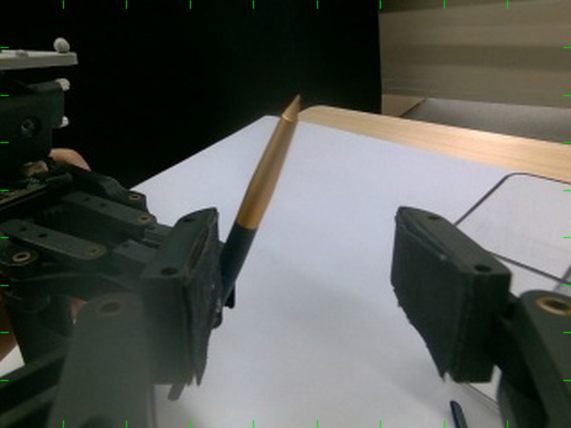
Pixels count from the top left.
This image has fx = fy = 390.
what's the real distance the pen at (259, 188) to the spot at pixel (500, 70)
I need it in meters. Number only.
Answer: 1.546
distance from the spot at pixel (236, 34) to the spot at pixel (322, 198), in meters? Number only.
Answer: 0.856
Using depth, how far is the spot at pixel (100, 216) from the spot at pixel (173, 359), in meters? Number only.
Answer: 0.105
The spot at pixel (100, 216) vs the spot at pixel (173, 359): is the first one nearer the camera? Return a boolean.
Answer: false
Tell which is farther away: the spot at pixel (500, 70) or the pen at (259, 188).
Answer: spot at pixel (500, 70)
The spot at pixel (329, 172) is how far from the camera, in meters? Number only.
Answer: 0.439
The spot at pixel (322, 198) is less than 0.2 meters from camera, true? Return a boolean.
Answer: false
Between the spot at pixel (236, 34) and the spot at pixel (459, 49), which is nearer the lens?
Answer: spot at pixel (236, 34)
